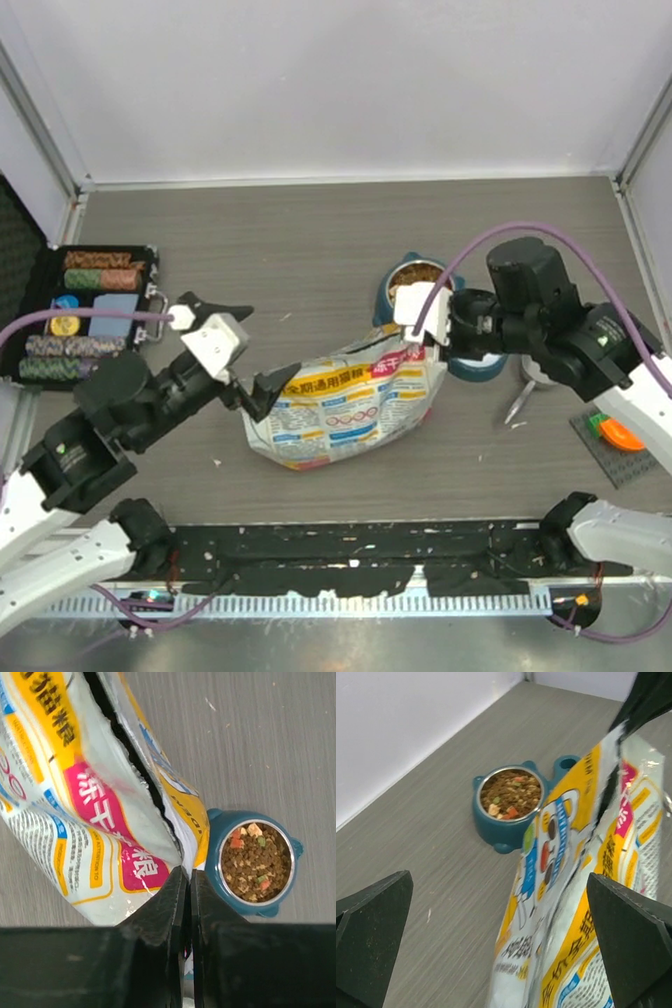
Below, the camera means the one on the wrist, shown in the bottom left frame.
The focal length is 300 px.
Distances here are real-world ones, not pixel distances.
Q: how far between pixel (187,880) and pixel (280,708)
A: around 491 mm
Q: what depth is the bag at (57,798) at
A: around 174 mm
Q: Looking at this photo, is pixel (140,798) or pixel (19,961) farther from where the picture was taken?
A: pixel (140,798)
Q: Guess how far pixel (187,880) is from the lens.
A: around 127 mm
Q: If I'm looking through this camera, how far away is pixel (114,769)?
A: around 149 mm
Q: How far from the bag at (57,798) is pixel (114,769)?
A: around 45 mm
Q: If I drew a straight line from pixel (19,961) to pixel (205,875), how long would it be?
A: around 104 mm
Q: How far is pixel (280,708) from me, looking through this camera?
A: around 509 mm
